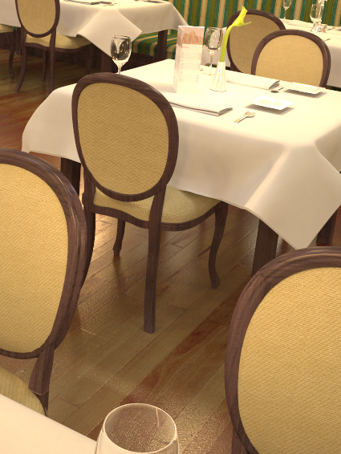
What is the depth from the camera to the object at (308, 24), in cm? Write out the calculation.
Opposite edges: (284, 20), (324, 26)
Real span across the view: about 32.2 cm
Apparent span = sqrt((324 - 284)^2 + (26 - 20)^2) = 40 px
Focal length: about 710 px
Depth = focal length * real span / apparent span = 710 * 32.2 / 40 = 571.6 cm
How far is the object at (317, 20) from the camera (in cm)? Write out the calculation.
Opposite edges: (317, 3), (314, 33)
Real span across the view: about 21.3 cm
Apparent span = sqrt((317 - 314)^2 + (33 - 3)^2) = 30 px
Depth = focal length * real span / apparent span = 710 * 21.3 / 30 = 504.1 cm
